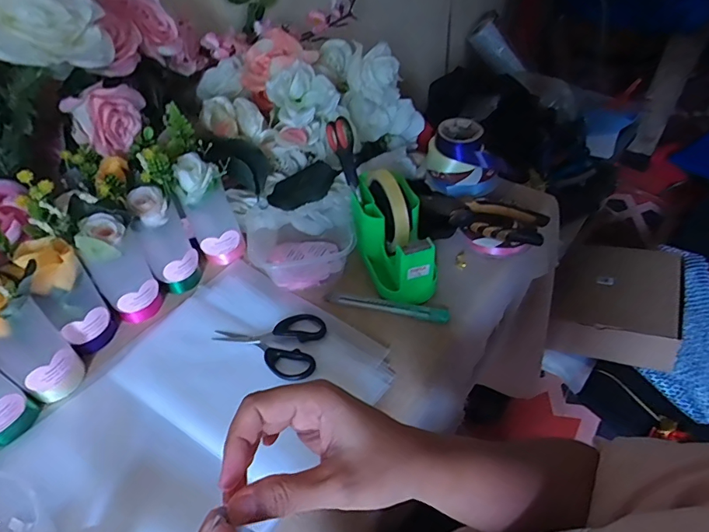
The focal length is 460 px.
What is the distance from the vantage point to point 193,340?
1.578 ft

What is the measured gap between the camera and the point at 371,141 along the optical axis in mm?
667

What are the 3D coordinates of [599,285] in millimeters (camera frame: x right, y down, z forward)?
(542, 42, 1006)

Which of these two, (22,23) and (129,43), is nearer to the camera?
(22,23)

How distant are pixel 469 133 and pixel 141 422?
1.695 feet

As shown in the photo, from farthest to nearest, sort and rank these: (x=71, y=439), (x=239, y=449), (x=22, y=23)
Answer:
(x=71, y=439)
(x=22, y=23)
(x=239, y=449)

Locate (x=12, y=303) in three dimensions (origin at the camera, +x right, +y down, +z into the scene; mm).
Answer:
(-281, 31, 373)

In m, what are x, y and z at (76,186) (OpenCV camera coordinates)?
(-0.284, -0.082, 0.466)

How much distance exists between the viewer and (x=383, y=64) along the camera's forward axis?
22.62 inches

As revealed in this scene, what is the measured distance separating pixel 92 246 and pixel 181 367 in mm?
144

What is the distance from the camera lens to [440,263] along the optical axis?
1.766ft

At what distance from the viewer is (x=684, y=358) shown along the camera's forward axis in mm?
927

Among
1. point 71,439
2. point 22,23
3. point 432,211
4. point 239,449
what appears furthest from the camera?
point 432,211

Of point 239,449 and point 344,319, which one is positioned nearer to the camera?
point 239,449

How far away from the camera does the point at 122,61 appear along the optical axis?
477mm

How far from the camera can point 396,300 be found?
497mm

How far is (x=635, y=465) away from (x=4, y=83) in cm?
60.5

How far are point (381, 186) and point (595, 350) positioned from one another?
69.8cm

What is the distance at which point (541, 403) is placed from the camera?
99.0cm

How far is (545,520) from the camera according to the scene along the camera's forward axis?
1.137 ft

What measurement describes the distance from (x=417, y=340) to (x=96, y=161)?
38.0cm

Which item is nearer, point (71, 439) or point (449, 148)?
point (71, 439)

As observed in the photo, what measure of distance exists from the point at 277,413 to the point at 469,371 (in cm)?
31.7
